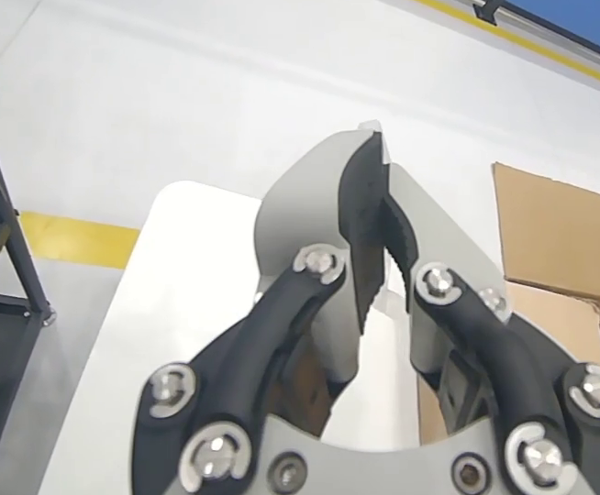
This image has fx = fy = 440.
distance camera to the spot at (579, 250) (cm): 39.4
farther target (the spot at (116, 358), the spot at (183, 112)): spot at (183, 112)
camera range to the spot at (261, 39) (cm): 149.4
